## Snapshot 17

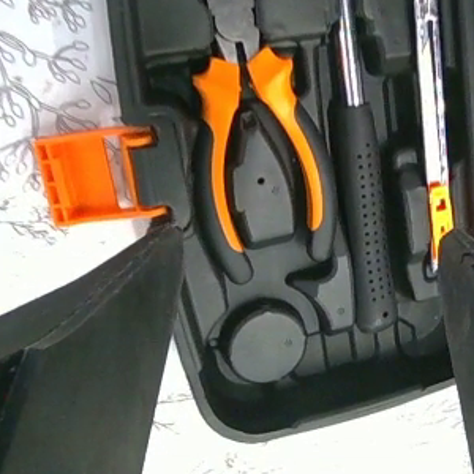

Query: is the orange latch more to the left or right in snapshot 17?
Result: left
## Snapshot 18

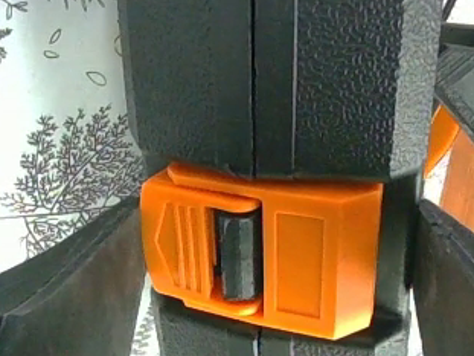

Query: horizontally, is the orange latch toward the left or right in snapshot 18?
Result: right
